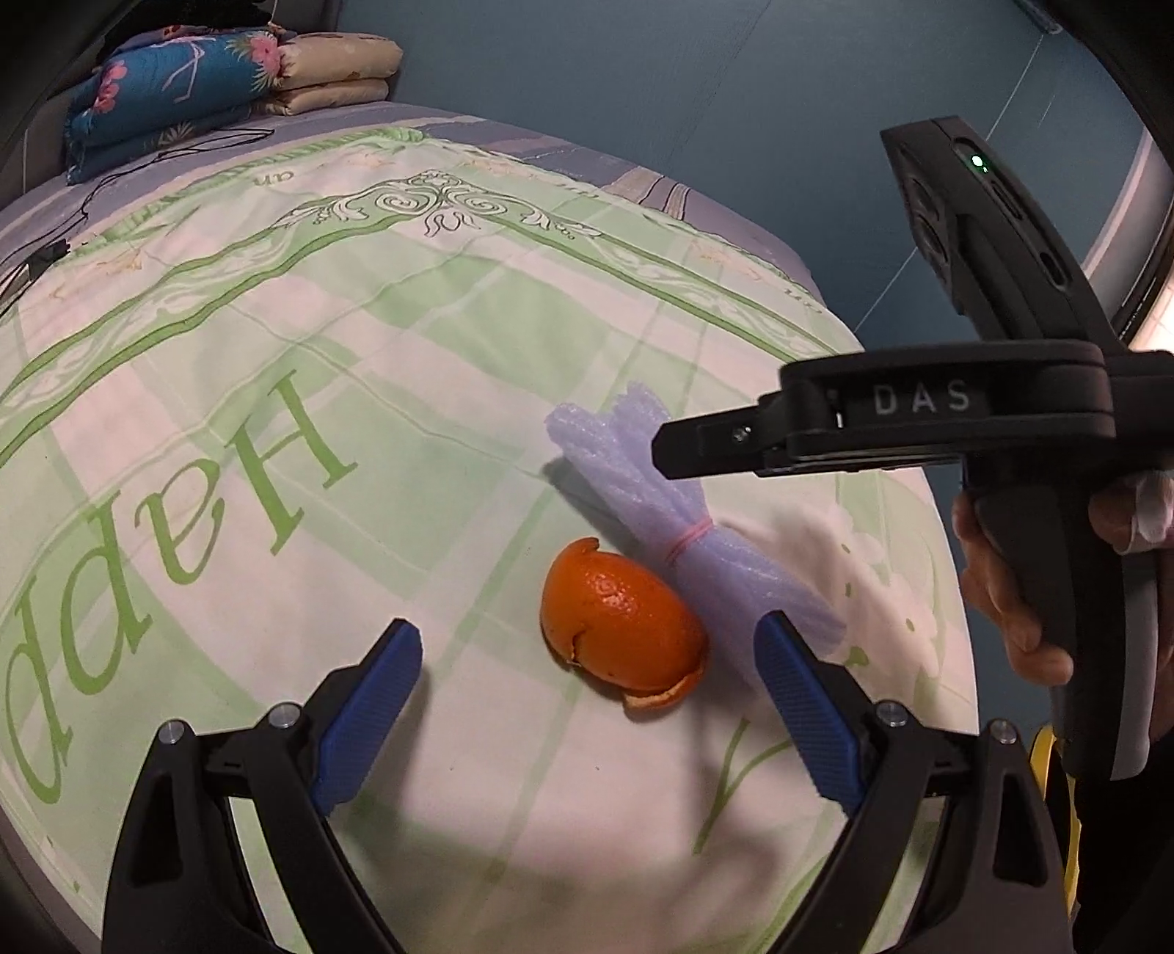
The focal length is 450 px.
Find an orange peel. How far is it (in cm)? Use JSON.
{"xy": [624, 624], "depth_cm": 13.8}
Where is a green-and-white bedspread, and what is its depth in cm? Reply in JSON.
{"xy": [294, 331], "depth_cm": 20.7}
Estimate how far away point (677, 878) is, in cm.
11.0
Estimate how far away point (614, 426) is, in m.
0.189
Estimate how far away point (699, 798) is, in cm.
13.2
